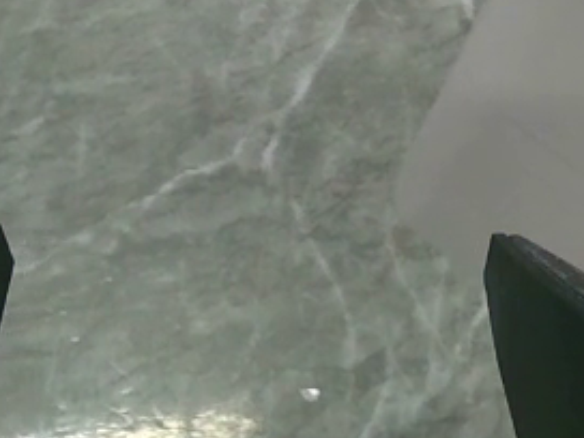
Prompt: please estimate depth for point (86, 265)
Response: That's 409 mm.

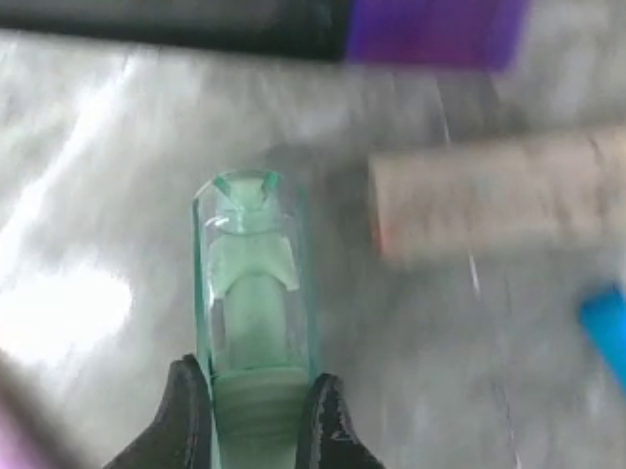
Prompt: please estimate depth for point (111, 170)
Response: That's 153 mm.

